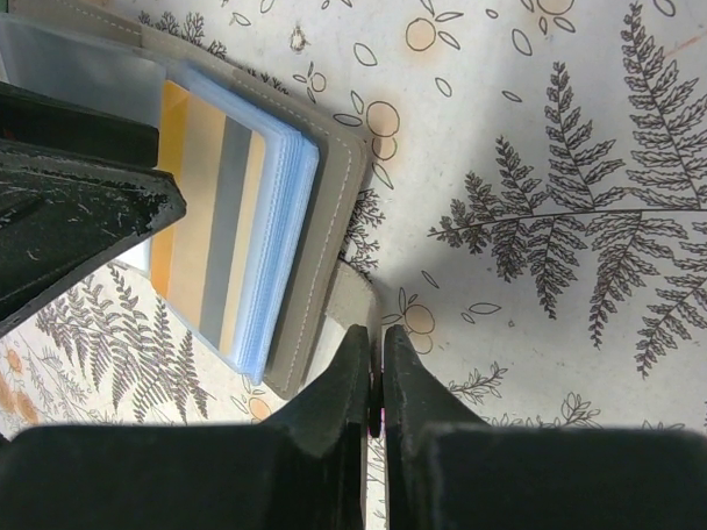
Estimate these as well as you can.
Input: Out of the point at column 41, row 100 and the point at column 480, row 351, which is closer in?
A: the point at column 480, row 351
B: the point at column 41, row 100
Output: A
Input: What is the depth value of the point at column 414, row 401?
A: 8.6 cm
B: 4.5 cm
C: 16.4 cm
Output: A
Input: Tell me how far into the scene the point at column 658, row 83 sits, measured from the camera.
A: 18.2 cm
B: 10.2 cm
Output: B
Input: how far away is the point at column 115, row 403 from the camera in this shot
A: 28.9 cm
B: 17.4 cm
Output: A
